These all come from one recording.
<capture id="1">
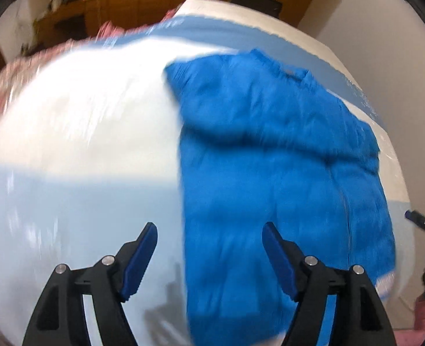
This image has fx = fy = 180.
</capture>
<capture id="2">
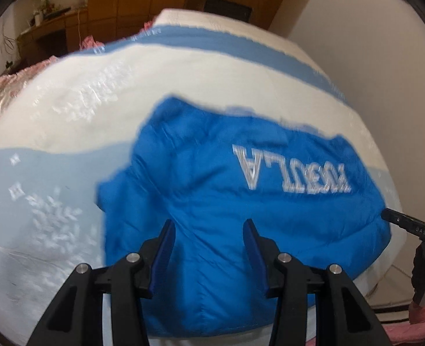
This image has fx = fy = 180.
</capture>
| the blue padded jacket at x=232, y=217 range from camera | 16 cm. |
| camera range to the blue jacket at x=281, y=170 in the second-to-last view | 21 cm. |
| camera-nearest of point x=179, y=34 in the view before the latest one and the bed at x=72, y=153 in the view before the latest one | The bed at x=72, y=153 in the view before the latest one. |
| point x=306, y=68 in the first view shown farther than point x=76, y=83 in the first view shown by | 21 cm. |
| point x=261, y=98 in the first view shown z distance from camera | 24 cm. |
